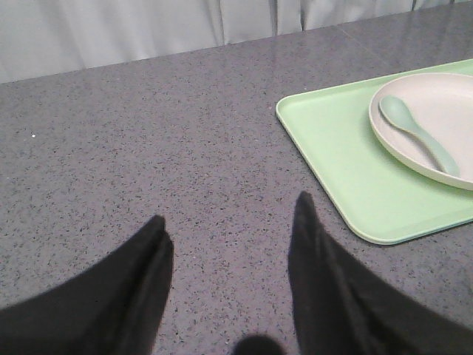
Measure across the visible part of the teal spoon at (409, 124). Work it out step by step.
Real size ≈ 14.2 cm
Endpoints: (382, 97), (459, 174)
Size in the image = √((459 - 382)² + (174 - 97)²) = 109 px
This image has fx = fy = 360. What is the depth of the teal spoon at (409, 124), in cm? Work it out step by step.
Distance = focal length × real size / size in the image = 360 × 14.2 / 109 = 46.9 cm
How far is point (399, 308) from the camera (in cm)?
7.2
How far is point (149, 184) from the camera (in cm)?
43.1
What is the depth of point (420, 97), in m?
0.521
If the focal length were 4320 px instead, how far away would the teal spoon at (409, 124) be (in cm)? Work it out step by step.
Distance = focal length × real size / size in the image = 4320 × 14.2 / 109 = 562.8 cm
